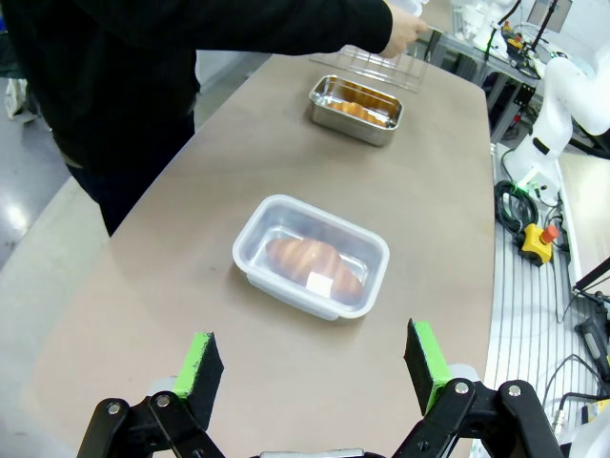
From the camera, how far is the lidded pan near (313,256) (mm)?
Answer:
~470 mm.
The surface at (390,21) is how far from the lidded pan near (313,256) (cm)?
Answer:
~36.7 cm.
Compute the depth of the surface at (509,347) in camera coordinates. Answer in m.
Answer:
~0.620 m.
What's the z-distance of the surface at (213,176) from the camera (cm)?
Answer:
~56.8 cm.
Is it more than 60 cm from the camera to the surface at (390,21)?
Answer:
Nope.
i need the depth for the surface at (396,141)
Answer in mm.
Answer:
~691 mm.
